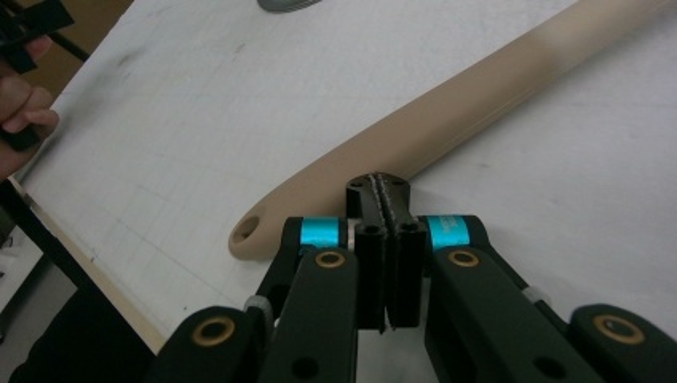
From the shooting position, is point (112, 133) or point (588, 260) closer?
point (588, 260)

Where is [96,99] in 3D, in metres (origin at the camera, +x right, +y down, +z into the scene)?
(-0.260, -0.099, 0.369)

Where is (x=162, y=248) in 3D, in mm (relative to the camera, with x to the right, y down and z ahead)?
(-88, 28, 172)

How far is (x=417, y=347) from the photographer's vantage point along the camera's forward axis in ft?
0.284

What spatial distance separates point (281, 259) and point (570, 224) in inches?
2.78

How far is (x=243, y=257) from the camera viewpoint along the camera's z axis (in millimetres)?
119

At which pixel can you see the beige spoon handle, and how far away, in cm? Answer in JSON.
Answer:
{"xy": [447, 120], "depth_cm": 10.8}

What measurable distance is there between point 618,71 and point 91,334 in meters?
0.381

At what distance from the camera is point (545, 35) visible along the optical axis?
10.4cm

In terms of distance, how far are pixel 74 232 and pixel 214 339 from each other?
9.62 inches

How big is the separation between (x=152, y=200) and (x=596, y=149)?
207mm

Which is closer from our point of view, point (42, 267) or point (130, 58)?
point (130, 58)

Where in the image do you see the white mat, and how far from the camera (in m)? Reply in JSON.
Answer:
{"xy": [198, 104], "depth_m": 0.228}

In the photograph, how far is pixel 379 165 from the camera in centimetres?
10.1

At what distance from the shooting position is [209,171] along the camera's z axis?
0.182m

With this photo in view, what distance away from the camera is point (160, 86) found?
0.282 metres

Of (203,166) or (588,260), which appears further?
(203,166)

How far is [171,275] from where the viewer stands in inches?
6.19

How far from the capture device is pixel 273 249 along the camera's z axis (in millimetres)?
113
